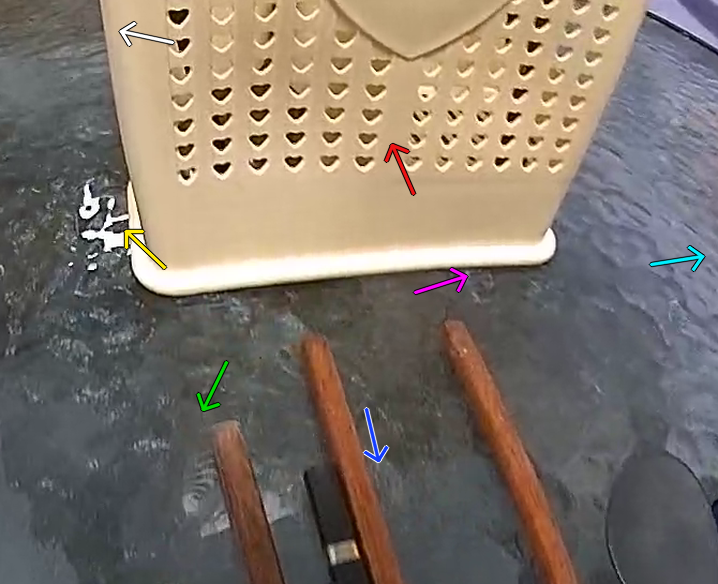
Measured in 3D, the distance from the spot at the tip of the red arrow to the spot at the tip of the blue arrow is 3 inches.
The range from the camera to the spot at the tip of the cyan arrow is 9 inches.
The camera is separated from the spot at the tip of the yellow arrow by 8 inches.
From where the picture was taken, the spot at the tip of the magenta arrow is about 8 inches away.
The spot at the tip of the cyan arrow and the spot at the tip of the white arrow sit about 9 inches from each other.
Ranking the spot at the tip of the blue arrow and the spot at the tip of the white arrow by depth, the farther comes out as the spot at the tip of the blue arrow.
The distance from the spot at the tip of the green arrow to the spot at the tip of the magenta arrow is 4 inches.
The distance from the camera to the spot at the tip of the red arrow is 6 inches.
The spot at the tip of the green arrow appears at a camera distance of 6 inches.
